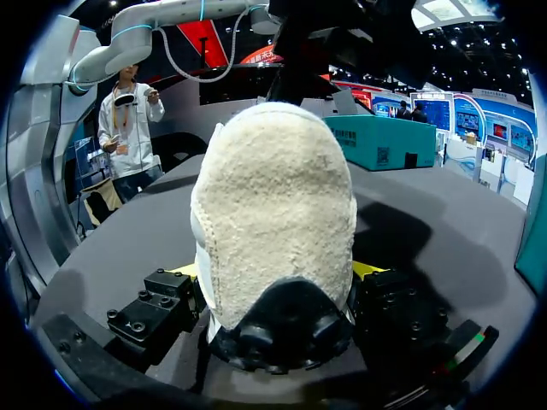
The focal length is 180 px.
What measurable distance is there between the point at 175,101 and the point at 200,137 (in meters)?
0.742

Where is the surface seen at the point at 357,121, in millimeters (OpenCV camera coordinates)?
(218, -203, 428)

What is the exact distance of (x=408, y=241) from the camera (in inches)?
6.28

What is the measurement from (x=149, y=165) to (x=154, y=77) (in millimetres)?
2665

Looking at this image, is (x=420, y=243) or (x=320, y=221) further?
(x=420, y=243)

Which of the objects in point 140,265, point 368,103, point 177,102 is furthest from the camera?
point 368,103

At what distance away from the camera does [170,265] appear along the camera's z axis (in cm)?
15.5

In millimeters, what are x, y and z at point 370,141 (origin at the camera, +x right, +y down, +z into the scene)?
(230, -137, 391)

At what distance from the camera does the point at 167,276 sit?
73 mm

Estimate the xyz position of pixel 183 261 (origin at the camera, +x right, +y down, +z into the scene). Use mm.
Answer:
(-97, 67, 161)

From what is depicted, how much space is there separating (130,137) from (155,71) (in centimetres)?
263.8

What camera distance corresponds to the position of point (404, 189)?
292 millimetres

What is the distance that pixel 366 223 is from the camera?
8.14 inches

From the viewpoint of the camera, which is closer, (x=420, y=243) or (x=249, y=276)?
(x=249, y=276)

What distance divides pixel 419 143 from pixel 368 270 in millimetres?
516

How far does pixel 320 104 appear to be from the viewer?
239.6cm

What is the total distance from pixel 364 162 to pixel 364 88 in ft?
18.588

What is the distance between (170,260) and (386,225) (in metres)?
0.255

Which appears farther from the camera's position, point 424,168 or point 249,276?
point 424,168

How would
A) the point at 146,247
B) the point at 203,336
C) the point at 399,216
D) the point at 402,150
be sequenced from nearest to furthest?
the point at 203,336 → the point at 146,247 → the point at 399,216 → the point at 402,150

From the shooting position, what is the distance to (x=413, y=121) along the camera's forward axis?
14.34 inches

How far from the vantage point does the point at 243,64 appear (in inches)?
82.30

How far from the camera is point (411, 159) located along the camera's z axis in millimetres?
409
